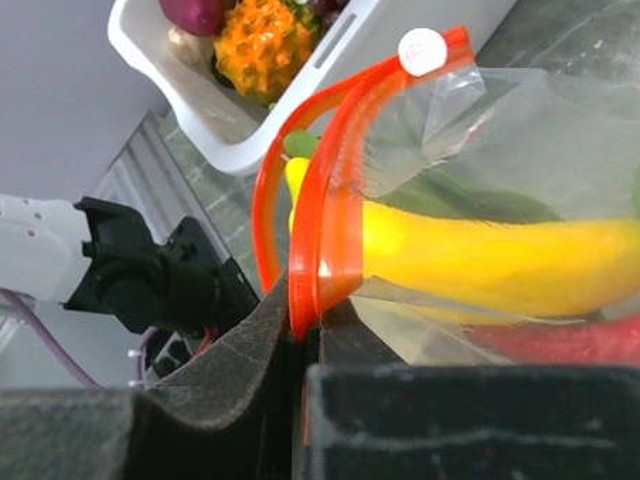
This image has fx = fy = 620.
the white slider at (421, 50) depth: 20 centimeters
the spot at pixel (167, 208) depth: 68 centimeters
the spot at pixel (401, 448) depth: 3 centimeters
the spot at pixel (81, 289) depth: 46 centimeters
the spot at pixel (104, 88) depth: 72 centimeters
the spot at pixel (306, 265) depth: 11 centimeters
